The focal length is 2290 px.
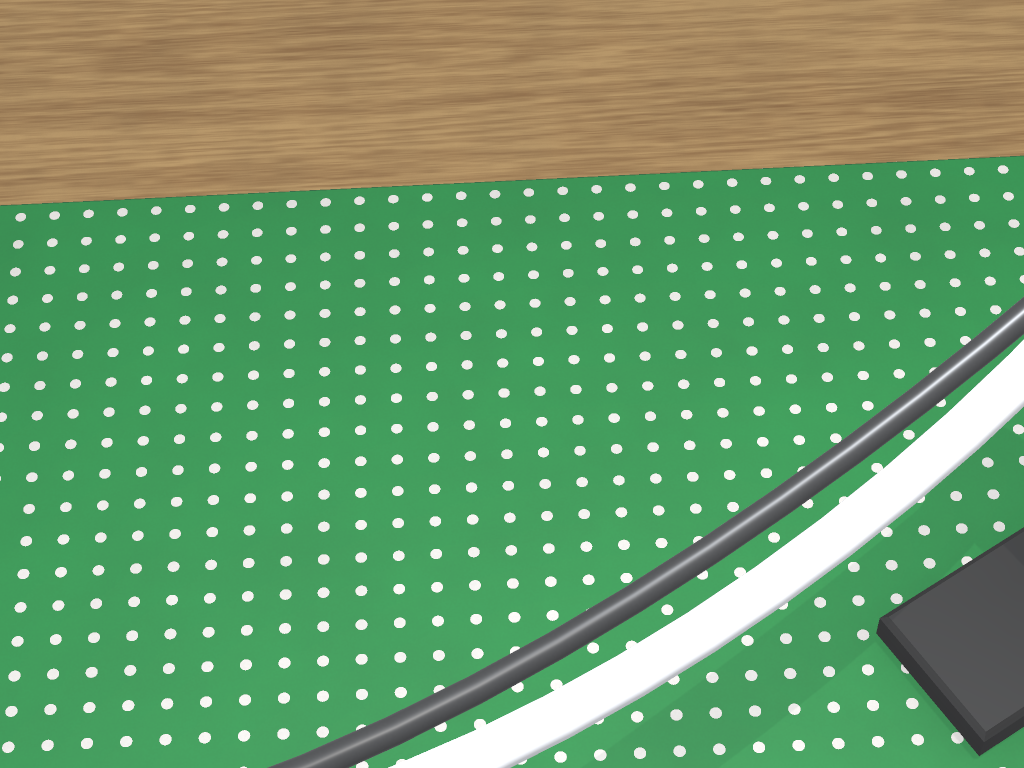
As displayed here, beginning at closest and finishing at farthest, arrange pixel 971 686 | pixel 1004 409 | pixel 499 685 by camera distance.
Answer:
pixel 499 685 → pixel 1004 409 → pixel 971 686

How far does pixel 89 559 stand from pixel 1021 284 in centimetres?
35.3

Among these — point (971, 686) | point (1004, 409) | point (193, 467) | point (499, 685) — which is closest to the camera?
point (499, 685)

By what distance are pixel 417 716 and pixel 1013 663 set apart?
28.4 centimetres

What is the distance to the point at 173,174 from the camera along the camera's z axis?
1788 millimetres

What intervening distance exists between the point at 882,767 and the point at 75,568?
0.282 metres

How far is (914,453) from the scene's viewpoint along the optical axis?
1.963 feet

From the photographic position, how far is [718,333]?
0.838m

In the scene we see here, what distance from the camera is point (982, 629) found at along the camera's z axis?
75.3 centimetres

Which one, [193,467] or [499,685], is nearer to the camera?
[499,685]

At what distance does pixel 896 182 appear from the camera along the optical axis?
87.4cm

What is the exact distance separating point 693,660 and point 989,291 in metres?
0.303

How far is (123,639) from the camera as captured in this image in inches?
30.55

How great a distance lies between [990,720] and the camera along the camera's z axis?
73.5 centimetres

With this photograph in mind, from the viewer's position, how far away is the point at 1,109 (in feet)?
6.002

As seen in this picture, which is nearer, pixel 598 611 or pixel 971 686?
pixel 598 611

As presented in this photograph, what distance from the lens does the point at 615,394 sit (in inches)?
32.47

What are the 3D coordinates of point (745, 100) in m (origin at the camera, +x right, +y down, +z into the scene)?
(0.185, -0.225, 1.814)

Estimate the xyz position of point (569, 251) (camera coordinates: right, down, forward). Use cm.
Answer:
(2.2, -5.0, 86.0)

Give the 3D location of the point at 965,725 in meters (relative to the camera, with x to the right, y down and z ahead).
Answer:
(0.147, 0.110, 0.739)

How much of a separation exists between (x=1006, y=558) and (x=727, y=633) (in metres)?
0.205

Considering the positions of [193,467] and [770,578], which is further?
[193,467]

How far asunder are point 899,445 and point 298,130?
106.9 centimetres
